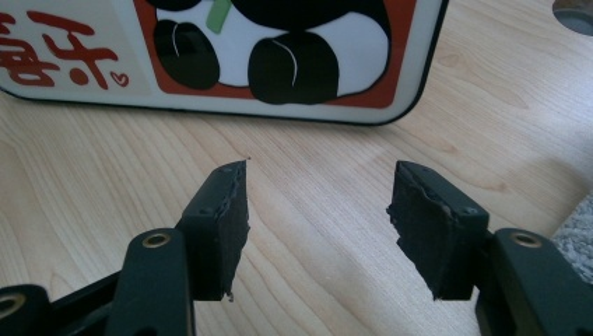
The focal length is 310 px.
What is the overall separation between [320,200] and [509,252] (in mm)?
117

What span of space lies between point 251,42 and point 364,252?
0.124 meters

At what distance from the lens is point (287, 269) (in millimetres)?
161

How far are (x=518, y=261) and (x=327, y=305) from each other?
0.352ft

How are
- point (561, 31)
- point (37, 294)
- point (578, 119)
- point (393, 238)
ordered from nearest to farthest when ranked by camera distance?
1. point (37, 294)
2. point (393, 238)
3. point (578, 119)
4. point (561, 31)

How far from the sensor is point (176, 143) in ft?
0.669

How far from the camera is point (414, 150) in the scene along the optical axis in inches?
7.25

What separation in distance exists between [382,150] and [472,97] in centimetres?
7.2

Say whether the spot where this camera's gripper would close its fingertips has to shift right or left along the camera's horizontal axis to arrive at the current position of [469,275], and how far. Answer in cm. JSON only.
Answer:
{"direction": "right", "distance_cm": 3.4}

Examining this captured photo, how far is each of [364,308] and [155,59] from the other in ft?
0.578

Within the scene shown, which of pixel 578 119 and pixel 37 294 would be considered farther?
pixel 578 119

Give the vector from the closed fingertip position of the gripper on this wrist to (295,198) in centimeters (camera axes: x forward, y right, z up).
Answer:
(6.6, -0.9, -1.1)

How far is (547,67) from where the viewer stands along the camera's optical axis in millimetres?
201

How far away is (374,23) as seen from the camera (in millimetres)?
140

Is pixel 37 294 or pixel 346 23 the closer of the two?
pixel 37 294

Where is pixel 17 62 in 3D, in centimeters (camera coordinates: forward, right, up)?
(20.7, -19.0, 7.2)

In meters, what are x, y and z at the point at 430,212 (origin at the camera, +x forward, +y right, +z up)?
(0.078, 0.035, -0.011)

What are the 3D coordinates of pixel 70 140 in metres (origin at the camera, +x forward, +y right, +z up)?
(0.214, -0.160, 0.019)

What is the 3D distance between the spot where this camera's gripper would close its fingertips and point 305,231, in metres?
0.063

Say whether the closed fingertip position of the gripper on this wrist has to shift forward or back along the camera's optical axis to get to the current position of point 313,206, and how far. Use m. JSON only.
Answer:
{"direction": "forward", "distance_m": 0.062}

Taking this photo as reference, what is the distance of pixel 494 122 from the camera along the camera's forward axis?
187mm

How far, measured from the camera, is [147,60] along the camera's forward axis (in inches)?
6.97

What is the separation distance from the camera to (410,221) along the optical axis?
3.51 inches

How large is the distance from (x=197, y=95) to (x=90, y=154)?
0.090 metres

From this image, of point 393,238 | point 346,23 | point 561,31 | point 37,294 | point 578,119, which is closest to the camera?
point 37,294

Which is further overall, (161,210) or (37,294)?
(161,210)

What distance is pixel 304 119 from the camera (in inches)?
7.63
